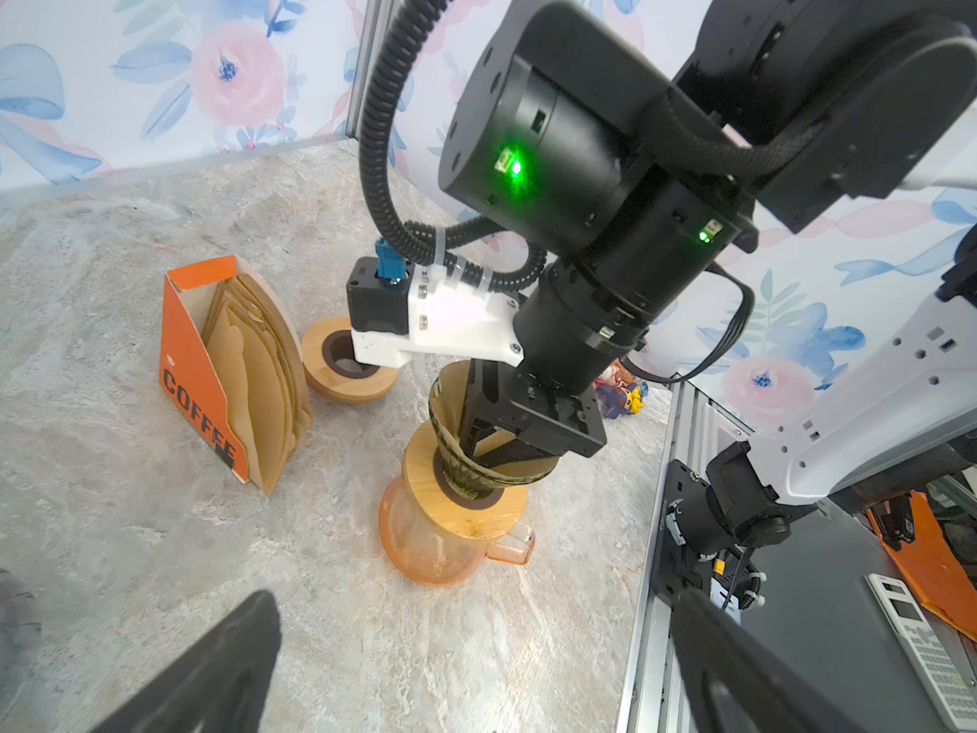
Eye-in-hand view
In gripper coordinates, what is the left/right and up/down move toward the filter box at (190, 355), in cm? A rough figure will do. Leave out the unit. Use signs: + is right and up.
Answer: -21, -3
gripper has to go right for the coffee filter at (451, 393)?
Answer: Nope.
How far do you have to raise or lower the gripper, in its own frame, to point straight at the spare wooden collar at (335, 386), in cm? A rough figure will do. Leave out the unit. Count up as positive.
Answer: -10
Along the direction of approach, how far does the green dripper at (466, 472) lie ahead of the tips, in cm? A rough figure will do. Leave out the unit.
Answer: 15
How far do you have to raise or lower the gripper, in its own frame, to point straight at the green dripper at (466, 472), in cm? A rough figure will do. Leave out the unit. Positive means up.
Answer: -9
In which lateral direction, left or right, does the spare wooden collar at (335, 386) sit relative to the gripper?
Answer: left
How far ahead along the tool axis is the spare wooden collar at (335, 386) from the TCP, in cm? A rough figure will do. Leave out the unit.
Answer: 29
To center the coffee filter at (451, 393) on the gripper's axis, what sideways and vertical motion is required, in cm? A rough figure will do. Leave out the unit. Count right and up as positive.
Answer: -2, -4
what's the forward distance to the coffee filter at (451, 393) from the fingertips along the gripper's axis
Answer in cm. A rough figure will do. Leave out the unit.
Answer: 18
